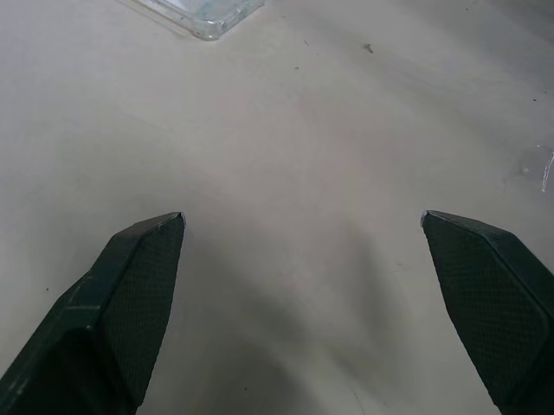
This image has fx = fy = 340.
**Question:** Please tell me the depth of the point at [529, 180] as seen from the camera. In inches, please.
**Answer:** The point at [529, 180] sits about 6.4 in away.

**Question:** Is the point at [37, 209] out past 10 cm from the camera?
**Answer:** yes

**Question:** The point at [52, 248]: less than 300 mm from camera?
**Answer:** yes

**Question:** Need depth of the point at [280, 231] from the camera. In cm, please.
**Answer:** Its depth is about 13.1 cm.

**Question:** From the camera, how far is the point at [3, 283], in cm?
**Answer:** The point at [3, 283] sits about 10.5 cm away.

